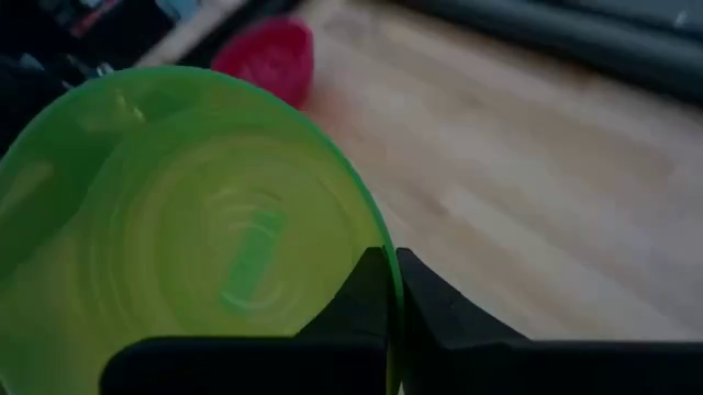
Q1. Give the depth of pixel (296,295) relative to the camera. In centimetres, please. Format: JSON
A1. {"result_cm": 13.2}

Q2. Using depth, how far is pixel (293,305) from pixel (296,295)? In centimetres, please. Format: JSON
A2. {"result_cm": 0.4}

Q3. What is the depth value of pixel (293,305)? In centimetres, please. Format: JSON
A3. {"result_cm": 13.2}

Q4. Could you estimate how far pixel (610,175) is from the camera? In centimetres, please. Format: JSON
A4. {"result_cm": 23.6}

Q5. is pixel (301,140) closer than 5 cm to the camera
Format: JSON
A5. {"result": false}

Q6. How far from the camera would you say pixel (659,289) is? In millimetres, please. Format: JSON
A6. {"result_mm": 198}

